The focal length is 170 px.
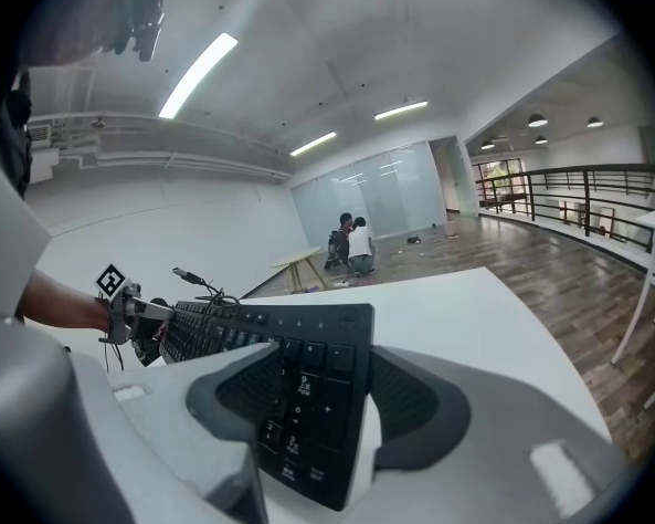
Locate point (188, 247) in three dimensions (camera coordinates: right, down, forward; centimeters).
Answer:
(-220.9, -25.6, 222.2)

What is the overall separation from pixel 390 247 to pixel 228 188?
11.982ft

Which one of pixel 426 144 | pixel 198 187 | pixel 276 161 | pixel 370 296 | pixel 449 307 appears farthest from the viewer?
pixel 276 161

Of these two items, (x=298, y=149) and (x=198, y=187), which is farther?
(x=298, y=149)

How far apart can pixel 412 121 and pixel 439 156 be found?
1.688 m

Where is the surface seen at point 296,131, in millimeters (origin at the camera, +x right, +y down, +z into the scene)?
(-721, -3082, 3372)

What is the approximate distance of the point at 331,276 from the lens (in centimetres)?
281.6

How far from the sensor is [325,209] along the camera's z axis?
4.729 meters

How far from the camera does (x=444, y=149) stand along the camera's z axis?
3771mm

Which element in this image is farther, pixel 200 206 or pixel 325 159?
pixel 325 159

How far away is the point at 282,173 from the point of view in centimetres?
405.7

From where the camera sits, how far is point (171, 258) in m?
1.951

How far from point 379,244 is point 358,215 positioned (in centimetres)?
110.9

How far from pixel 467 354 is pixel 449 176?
593.1 centimetres

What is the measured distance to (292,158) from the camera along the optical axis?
14.668ft

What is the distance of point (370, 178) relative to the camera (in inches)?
161.42

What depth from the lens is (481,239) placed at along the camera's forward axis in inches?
83.70
